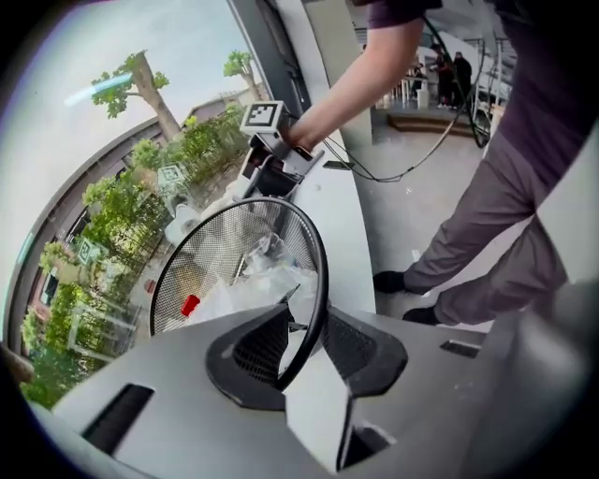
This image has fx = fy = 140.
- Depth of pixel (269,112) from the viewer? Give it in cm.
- 18.2 centimetres
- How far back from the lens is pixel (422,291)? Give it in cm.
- 46.4 centimetres
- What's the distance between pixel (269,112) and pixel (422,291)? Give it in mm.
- 758 millimetres
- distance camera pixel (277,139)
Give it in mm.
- 191 millimetres
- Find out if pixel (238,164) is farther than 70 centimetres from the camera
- yes
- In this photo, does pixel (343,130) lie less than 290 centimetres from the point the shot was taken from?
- yes
